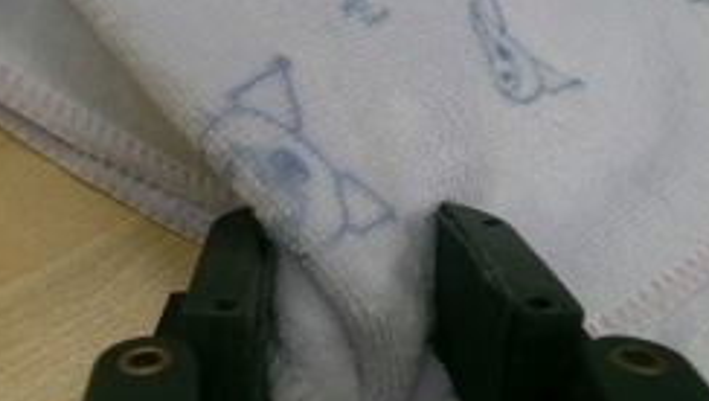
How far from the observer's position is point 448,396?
0.297 feet

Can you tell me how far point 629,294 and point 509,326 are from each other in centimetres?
4.1

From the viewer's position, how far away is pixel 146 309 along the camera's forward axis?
0.104m

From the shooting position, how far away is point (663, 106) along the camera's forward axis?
130mm

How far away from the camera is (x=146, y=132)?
91mm

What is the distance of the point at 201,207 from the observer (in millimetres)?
95

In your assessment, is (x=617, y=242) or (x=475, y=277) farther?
(x=617, y=242)

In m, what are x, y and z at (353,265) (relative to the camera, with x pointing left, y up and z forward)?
(0.000, -0.009, 0.084)

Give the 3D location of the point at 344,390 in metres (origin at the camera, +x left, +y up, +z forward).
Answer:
(0.002, -0.026, 0.085)

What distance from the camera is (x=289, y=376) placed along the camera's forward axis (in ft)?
0.270

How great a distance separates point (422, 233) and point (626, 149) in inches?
1.95

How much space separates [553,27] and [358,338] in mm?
76

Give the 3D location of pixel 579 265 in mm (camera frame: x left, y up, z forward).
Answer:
(-35, -10, 103)

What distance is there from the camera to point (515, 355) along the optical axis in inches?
2.87

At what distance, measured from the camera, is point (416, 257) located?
91 millimetres

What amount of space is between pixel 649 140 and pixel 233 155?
0.082 m

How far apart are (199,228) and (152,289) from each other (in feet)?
0.060

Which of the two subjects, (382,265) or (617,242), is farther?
(617,242)

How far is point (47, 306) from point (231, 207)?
3.7cm

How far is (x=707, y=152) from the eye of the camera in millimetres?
131
